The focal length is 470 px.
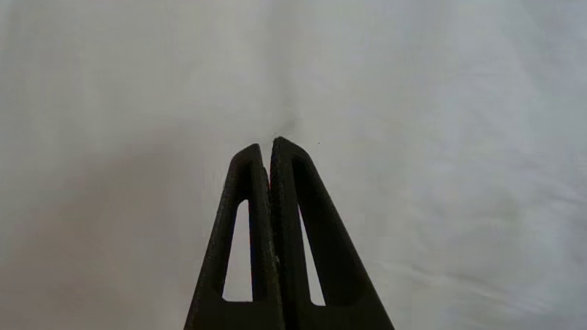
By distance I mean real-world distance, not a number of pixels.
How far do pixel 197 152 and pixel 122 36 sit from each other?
0.048 meters

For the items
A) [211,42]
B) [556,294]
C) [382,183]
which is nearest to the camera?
[211,42]

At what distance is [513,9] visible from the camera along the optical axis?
0.205 m

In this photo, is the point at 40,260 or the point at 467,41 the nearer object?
the point at 40,260

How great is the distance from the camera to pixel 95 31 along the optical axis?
6.29 inches

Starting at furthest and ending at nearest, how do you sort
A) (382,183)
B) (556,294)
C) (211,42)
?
(556,294) → (382,183) → (211,42)

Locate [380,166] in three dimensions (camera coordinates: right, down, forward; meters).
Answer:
(0.033, 0.001, 0.193)

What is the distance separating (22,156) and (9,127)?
0.011m

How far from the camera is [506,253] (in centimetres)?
23.4

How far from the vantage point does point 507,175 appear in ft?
0.721

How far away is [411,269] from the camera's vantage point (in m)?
0.211

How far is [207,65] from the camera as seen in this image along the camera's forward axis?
165 millimetres

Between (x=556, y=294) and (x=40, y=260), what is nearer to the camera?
(x=40, y=260)

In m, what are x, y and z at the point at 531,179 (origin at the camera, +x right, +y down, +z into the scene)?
(0.104, 0.007, 0.225)

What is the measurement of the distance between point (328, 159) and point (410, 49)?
5.3cm

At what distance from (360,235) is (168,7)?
0.114 metres

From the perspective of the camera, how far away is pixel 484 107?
0.207 m

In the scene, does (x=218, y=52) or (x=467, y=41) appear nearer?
(x=218, y=52)

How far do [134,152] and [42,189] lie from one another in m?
0.037

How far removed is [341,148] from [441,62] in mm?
53

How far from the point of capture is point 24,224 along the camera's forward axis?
0.536 feet

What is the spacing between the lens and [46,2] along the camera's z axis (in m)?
0.157

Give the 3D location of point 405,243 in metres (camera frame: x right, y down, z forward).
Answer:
(0.046, 0.033, 0.206)
